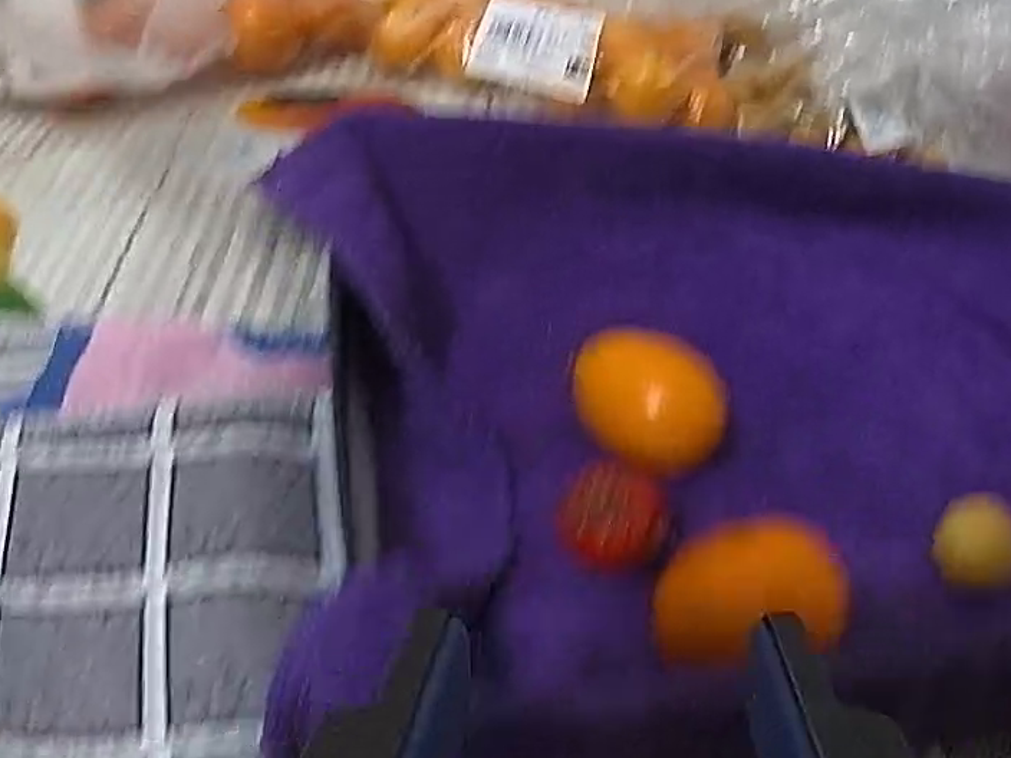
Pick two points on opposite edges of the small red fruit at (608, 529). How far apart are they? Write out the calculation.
Actual size ~ 2.4 cm
Opposite edges: (590, 566), (638, 470)
Apparent size = sqrt((638 - 590)**2 + (566 - 470)**2) = 107 px
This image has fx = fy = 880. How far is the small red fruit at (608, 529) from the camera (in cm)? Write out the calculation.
Distance = focal length * actual size / apparent size = 880 * 2.4 / 107 = 19.7 cm
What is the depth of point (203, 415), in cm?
20.8
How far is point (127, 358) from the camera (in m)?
0.217
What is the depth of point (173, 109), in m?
0.311
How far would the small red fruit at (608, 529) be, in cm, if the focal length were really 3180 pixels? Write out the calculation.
Distance = focal length * actual size / apparent size = 3180 * 2.4 / 107 = 71.3 cm
